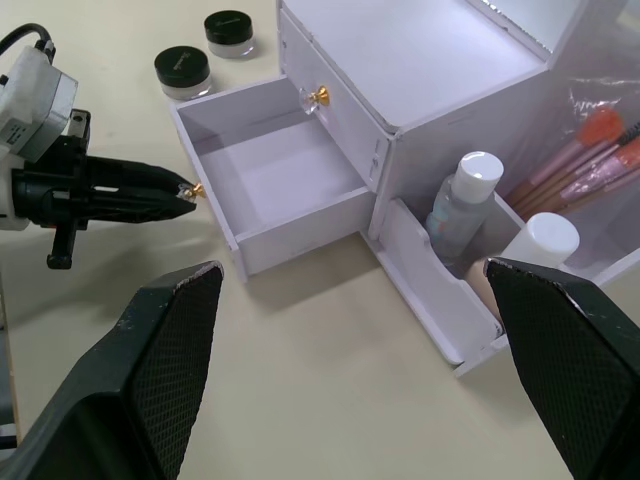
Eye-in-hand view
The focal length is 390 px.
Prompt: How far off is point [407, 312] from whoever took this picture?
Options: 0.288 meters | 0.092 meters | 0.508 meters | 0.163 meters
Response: 0.288 meters

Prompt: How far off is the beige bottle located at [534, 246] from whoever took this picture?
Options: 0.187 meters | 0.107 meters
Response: 0.187 meters

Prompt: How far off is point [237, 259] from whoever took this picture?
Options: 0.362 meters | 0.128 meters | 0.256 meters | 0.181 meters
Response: 0.256 meters

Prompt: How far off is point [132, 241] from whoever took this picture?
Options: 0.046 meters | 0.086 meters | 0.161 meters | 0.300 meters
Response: 0.300 meters

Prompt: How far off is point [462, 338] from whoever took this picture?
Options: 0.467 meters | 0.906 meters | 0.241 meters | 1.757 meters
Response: 0.241 meters

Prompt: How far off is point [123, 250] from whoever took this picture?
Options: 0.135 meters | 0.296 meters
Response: 0.296 meters

